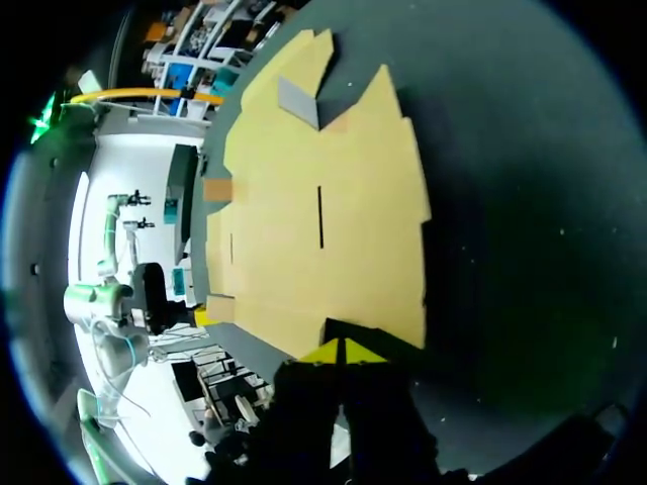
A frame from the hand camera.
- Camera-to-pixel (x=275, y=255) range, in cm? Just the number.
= 18.6
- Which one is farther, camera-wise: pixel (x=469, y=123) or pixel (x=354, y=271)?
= pixel (x=354, y=271)
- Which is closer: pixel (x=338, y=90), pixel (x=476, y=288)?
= pixel (x=476, y=288)
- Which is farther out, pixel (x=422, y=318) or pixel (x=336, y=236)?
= pixel (x=336, y=236)
